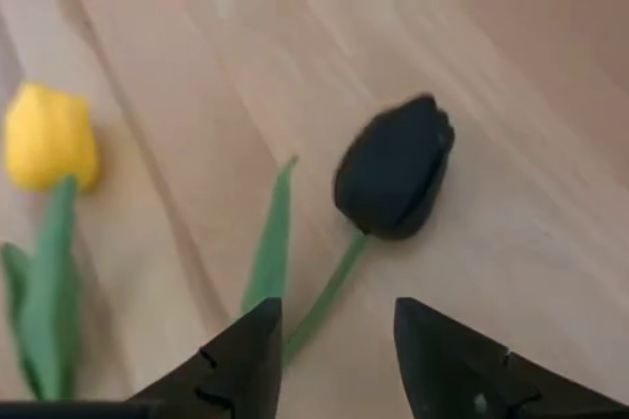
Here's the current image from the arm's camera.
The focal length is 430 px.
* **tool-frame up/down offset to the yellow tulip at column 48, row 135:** 35 mm up
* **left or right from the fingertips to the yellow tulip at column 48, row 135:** left
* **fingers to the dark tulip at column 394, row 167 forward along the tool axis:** 37 mm
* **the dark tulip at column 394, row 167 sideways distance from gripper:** 21 mm right
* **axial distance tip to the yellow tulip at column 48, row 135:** 85 mm
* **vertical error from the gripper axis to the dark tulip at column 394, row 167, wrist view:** 30 mm up
